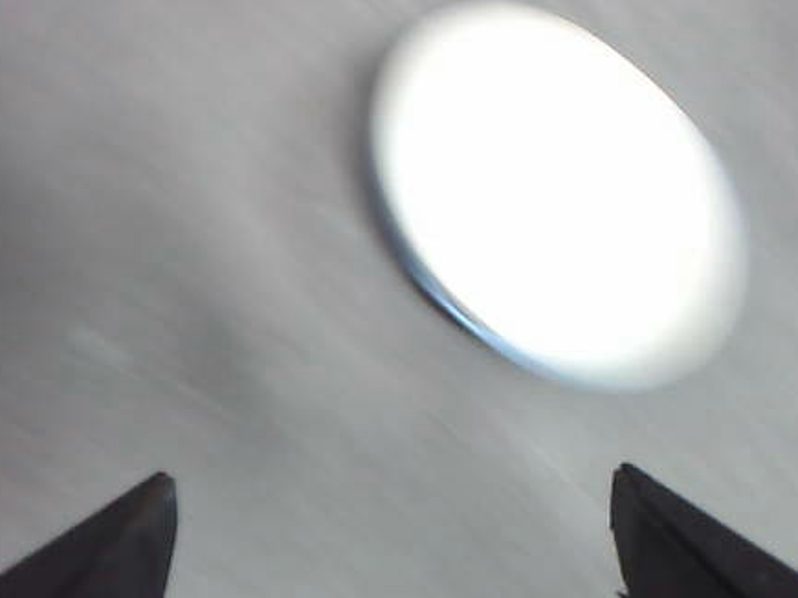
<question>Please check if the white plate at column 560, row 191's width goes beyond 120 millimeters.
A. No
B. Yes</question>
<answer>B</answer>
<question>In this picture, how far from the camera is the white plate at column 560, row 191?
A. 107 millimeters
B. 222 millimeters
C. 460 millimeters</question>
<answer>C</answer>
